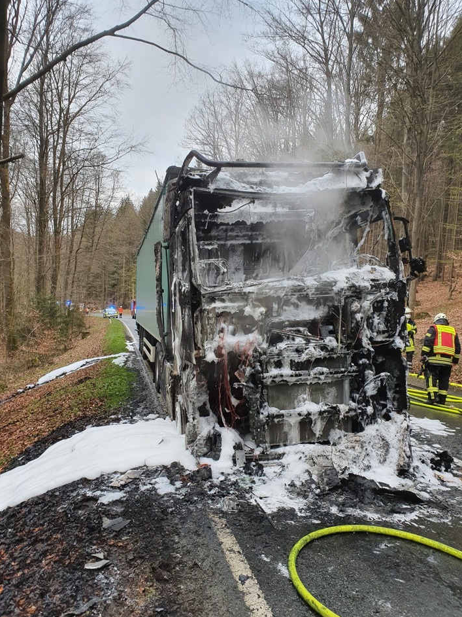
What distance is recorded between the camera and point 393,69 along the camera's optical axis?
11.0m

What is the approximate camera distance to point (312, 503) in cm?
332

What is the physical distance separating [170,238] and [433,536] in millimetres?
4075

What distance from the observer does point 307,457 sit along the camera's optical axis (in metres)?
3.72

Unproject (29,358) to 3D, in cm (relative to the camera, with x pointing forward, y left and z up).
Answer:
(1453, 750, -184)

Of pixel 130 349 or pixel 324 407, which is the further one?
pixel 130 349

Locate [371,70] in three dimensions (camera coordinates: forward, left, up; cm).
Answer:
(1314, -472, 796)

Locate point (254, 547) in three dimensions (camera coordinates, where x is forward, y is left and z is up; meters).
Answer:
(2.77, -0.17, -1.69)

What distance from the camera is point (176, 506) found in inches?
130

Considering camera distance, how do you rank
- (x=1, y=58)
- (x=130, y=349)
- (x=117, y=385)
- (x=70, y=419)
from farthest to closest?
(x=130, y=349) → (x=117, y=385) → (x=70, y=419) → (x=1, y=58)

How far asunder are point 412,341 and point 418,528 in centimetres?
742

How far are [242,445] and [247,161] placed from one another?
2.98 metres

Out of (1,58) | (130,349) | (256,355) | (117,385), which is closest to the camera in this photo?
(256,355)

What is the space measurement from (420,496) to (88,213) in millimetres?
28248

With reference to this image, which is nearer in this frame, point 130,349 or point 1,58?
point 1,58

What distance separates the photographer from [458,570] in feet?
8.39

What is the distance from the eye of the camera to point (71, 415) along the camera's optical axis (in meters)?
7.20

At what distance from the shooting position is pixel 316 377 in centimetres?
393

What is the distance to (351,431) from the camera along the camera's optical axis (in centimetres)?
406

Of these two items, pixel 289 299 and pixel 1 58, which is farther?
pixel 1 58

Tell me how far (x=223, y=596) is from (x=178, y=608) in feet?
0.90

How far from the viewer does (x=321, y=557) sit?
105 inches

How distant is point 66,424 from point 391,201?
47.1 ft
